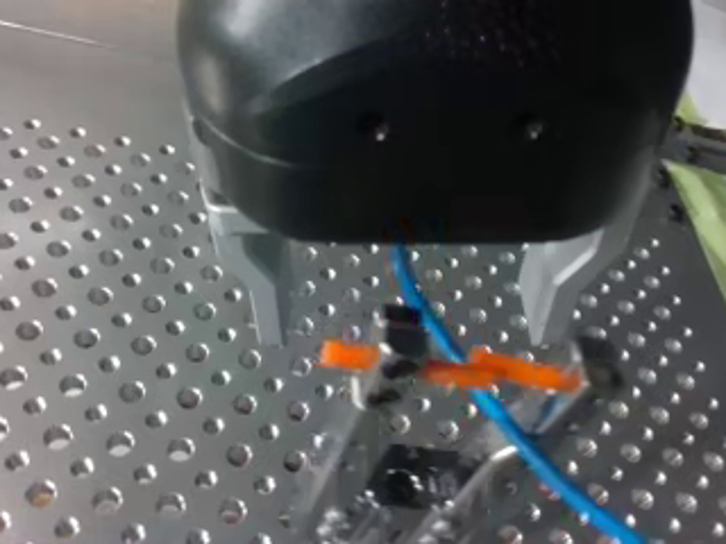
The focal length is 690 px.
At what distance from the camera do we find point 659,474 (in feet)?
0.93

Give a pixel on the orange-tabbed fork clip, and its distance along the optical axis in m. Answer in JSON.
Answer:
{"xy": [522, 375], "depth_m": 0.088}

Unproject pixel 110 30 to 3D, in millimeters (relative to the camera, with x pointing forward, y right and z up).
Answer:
(375, -136, 130)

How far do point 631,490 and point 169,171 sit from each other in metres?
0.24

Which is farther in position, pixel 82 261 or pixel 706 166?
pixel 706 166

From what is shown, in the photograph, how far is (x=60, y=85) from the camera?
338mm

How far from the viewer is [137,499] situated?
0.22 meters

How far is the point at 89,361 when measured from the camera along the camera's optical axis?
25.0 centimetres

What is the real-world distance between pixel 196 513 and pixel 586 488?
14.9 cm

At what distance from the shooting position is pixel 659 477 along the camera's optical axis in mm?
283

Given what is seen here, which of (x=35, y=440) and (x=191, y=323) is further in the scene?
(x=191, y=323)

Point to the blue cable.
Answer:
(522, 445)

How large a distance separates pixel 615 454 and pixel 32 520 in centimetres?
21.8

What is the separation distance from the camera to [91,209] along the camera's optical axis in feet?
0.97

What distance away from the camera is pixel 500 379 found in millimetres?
89

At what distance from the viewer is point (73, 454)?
22.7 cm

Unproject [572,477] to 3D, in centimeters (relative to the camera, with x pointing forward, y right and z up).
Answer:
(27.0, 8.3, -8.1)

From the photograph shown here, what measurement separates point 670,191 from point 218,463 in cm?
31.3

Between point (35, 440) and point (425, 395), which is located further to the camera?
point (425, 395)
